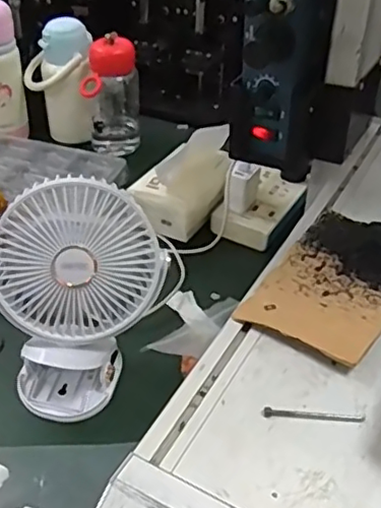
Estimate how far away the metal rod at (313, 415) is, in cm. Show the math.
Endpoints: (261, 411), (365, 417)
Real size ≈ 6.3 cm
Size in pixels = √((365 − 261)² + (417 − 411)²) = 104 px
Focal length ≈ 610 px
Depth = focal length × real size / size in pixels = 610 × 6.3 / 104 = 37.0 cm
